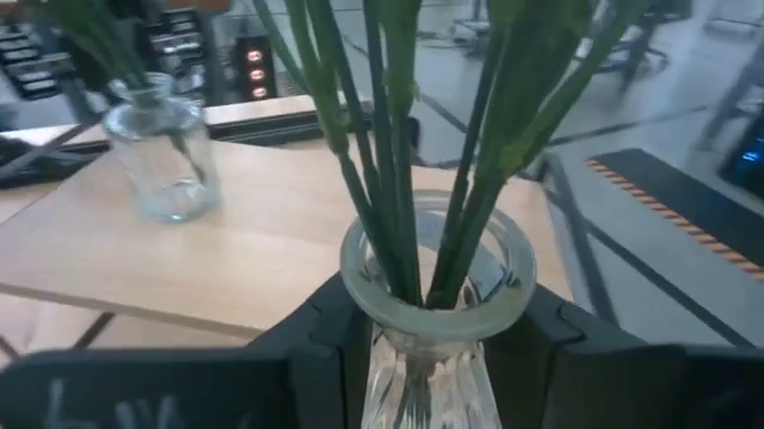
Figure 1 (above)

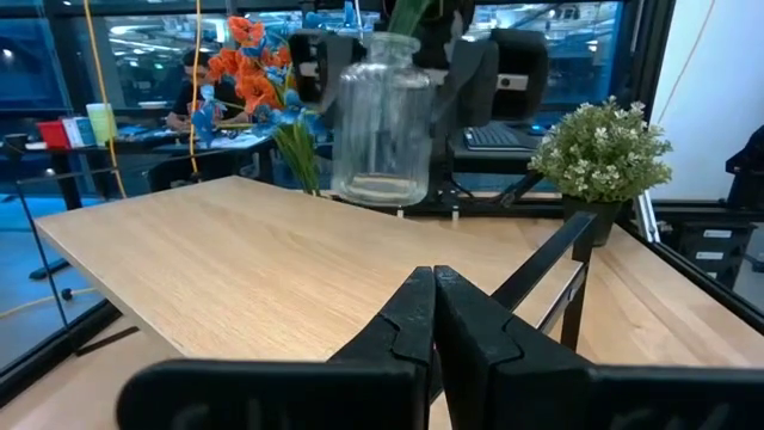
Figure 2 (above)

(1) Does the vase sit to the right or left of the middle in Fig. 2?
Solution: right
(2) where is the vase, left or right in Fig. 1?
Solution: left
